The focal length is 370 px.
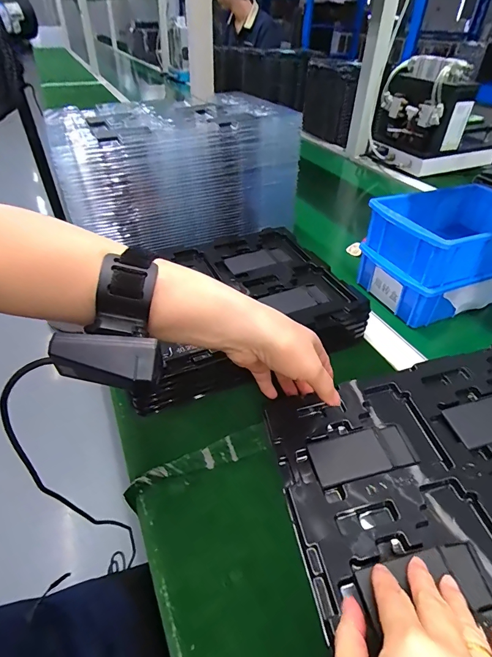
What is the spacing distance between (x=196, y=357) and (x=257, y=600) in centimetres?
19.9

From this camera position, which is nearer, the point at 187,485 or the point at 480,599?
the point at 480,599

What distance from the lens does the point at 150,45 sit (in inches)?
81.68

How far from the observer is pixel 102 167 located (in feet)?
1.439

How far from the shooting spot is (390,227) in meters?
0.462

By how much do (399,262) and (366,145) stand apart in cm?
65.4

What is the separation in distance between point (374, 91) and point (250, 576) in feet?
3.385

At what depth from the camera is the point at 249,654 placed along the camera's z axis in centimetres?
23.1

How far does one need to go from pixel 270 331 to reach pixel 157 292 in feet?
0.276

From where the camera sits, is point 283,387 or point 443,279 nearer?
point 283,387

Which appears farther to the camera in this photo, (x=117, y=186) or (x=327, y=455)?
(x=117, y=186)

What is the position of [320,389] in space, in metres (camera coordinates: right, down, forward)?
(0.060, 0.049, 0.295)

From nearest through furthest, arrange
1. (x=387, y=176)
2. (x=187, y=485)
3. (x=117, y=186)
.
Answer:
(x=187, y=485) → (x=117, y=186) → (x=387, y=176)

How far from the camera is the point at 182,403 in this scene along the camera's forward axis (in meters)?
0.370

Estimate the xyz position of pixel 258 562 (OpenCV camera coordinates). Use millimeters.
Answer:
(9, 170, 268)

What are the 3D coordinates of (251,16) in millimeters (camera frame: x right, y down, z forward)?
(26, -1539, 1816)

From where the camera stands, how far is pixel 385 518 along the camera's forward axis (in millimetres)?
278

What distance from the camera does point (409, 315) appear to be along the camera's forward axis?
0.457 m

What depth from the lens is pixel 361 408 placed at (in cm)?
34.7

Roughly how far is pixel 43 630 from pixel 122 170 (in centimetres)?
51.0

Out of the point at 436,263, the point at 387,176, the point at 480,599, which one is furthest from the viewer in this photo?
the point at 387,176

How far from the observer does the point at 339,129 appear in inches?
43.70

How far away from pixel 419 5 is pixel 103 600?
2.931 meters
